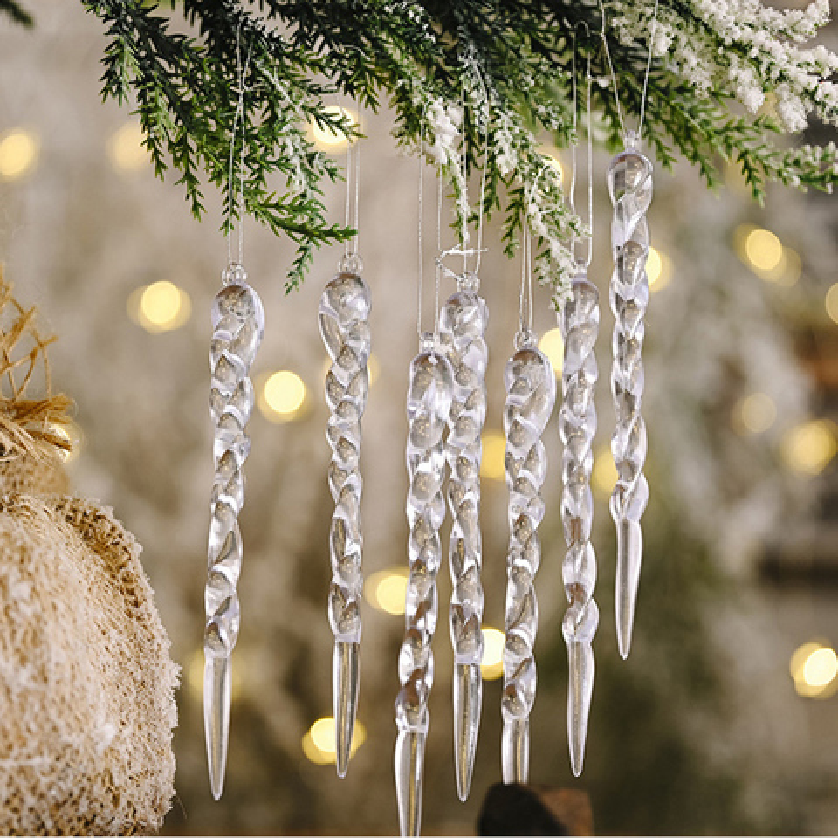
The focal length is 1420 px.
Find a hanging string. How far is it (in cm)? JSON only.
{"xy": [233, 152], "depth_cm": 33.3}
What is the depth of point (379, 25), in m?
0.333
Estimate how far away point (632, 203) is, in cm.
32.4
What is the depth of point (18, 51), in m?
0.489
